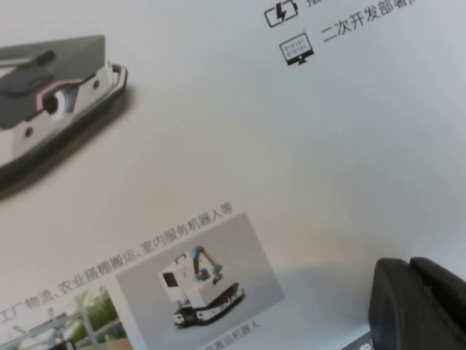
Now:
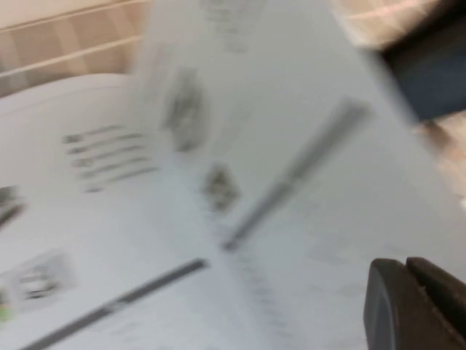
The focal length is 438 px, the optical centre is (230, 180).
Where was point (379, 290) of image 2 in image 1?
on the gripper
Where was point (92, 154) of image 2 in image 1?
out of view
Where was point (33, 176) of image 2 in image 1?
out of view
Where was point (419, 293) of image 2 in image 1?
on the gripper
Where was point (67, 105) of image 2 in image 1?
out of view
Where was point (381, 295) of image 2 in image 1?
on the gripper
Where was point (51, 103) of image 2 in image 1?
out of view
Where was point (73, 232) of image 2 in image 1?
[176, 77]
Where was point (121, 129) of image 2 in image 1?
out of view
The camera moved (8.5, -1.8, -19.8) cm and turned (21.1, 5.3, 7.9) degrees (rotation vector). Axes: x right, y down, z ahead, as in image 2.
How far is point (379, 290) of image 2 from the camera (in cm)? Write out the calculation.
Match in image 1: it moves with the camera, so can't triangulate
Depth ≈ 10.4 cm
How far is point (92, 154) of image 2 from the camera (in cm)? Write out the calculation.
Match in image 1: out of view, so can't triangulate
Depth ≈ 34.0 cm
